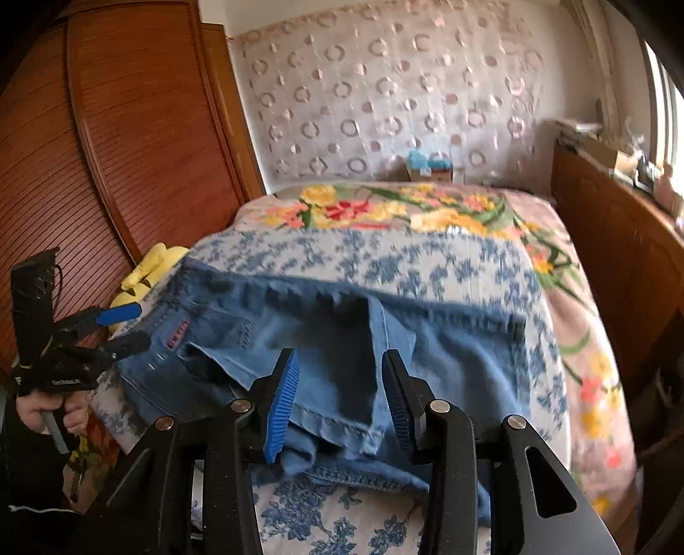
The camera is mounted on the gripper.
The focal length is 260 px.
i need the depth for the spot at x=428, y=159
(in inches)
64.8 in or so.

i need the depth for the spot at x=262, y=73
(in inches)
58.0 in or so.

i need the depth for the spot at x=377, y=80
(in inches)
53.4 in or so.

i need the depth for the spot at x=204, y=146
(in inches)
38.1 in or so.

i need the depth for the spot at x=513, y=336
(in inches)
9.2 in or so.

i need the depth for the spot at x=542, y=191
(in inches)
56.2 in or so.

